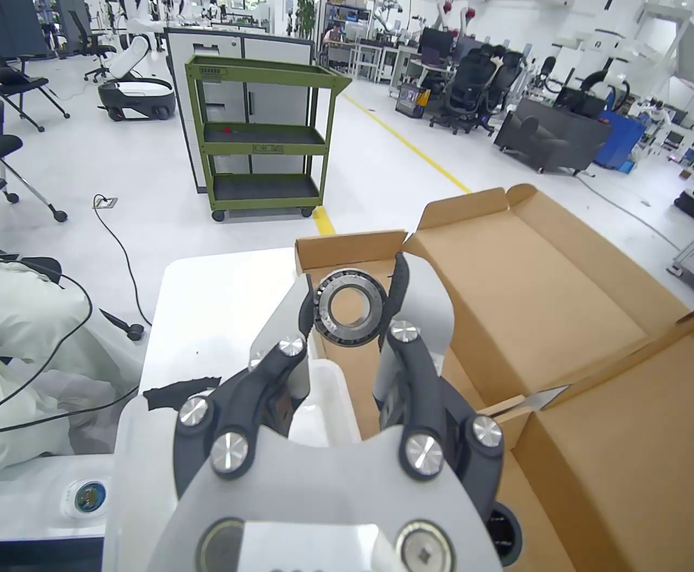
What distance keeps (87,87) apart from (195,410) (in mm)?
5193

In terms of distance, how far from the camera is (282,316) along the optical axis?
0.332 feet

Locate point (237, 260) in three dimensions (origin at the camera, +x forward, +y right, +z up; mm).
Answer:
(480, -187, 29)

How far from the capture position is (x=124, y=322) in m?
0.968

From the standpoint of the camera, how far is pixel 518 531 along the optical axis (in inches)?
7.64

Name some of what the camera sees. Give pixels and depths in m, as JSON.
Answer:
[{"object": "steel roller bearing", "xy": [322, 310], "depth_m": 0.116}]

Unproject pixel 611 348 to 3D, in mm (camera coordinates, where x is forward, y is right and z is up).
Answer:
(306, 352, -92)

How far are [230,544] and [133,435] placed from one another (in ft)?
0.819

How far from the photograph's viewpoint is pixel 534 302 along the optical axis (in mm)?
359

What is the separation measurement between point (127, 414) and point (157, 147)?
2.601m

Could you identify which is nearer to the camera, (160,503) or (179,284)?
(160,503)

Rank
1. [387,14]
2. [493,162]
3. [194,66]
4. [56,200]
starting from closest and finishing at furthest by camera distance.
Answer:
1. [194,66]
2. [56,200]
3. [493,162]
4. [387,14]

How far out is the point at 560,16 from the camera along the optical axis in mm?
3540

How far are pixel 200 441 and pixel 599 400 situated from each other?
0.363 m

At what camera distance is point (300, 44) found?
4.113 feet

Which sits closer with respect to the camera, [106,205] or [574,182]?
[106,205]

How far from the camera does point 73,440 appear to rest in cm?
71.4

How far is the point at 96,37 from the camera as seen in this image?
343.3cm
